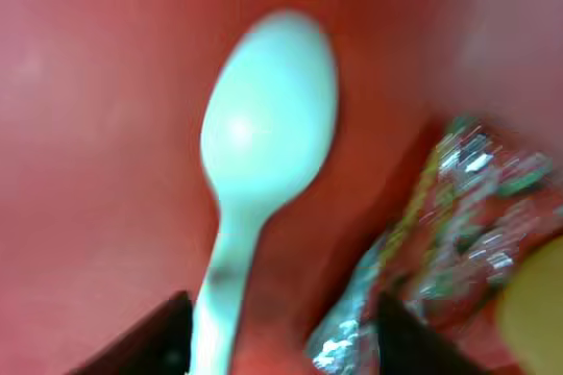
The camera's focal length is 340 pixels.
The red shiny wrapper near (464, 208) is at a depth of 11 centimeters.
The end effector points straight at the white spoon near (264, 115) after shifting 0 centimeters to the left and 5 centimeters up.
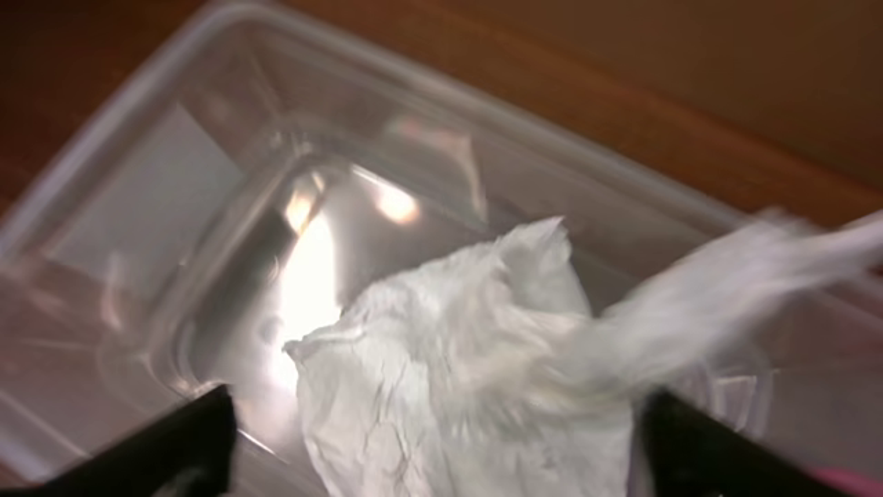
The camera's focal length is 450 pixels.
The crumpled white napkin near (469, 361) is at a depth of 22 centimeters.
